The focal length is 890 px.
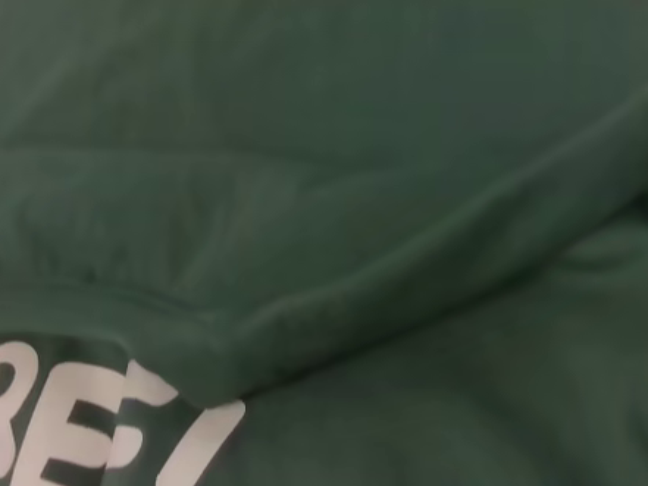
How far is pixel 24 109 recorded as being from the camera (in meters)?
0.384

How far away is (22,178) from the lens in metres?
0.368

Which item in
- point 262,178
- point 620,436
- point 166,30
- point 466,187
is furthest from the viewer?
point 166,30

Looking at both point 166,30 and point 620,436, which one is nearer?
point 620,436

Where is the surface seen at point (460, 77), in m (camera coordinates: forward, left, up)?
(0.285, -0.044, 0.053)

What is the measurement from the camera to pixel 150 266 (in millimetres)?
315

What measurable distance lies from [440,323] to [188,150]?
0.128 m

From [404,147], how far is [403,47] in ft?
0.129

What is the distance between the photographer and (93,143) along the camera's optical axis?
357mm

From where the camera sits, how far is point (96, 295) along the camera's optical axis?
32.1 centimetres

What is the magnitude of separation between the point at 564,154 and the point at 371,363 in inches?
3.17

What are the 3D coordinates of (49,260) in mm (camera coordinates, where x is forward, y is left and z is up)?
(343, 104, -7)

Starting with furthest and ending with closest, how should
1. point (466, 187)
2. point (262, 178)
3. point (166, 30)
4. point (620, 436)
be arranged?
1. point (166, 30)
2. point (262, 178)
3. point (466, 187)
4. point (620, 436)

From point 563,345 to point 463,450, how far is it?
0.126 ft

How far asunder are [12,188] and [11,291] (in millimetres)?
47

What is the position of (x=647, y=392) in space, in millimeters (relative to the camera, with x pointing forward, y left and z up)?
(222, -81, -38)

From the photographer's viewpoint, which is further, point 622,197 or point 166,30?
point 166,30

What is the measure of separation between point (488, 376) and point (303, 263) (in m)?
0.072

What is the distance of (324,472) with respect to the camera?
24.3cm

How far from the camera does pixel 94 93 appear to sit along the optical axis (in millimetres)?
368

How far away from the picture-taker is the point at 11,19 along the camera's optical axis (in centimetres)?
41.1

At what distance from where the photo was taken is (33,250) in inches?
13.75

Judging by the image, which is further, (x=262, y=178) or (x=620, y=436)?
(x=262, y=178)
